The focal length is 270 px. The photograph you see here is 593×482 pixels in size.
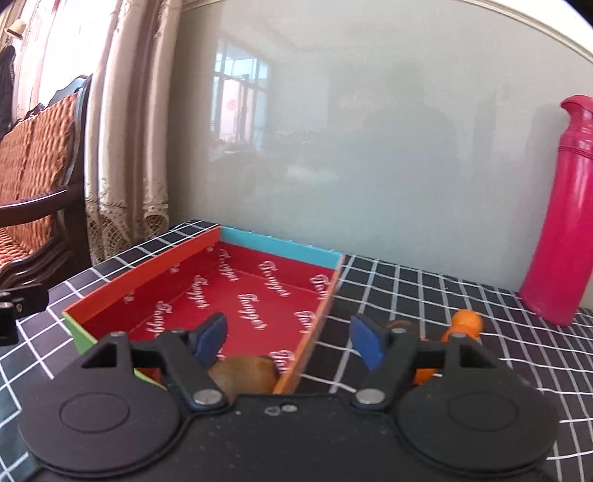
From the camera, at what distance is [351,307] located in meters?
0.322

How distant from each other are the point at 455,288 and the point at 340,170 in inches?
11.31

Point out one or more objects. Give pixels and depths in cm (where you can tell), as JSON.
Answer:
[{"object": "orange fruit", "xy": [465, 324], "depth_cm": 25.1}, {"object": "brown fruit", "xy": [242, 374], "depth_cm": 13.9}, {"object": "checked tablecloth", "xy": [426, 296], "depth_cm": 35.9}, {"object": "red tray", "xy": [259, 296], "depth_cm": 32.0}, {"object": "pink bottle", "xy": [559, 222]}]

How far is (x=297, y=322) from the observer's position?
0.929 feet

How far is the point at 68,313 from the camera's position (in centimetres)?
15.4

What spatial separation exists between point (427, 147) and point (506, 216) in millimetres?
195

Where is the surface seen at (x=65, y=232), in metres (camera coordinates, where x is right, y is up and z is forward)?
(-0.586, 0.053, 0.538)

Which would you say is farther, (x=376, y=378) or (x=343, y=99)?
(x=343, y=99)

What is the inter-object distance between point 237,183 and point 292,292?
321mm

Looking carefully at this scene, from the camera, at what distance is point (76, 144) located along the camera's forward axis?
0.520m

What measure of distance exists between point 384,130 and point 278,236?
0.296 m

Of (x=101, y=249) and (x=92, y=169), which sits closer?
(x=92, y=169)

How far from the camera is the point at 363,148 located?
1.481ft

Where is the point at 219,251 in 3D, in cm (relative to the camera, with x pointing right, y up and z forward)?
(-9.7, 0.2, 37.0)

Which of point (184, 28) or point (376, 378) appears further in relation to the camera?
point (184, 28)

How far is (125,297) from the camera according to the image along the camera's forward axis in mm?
219

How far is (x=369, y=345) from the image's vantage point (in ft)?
0.337

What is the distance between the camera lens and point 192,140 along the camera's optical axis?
0.567m
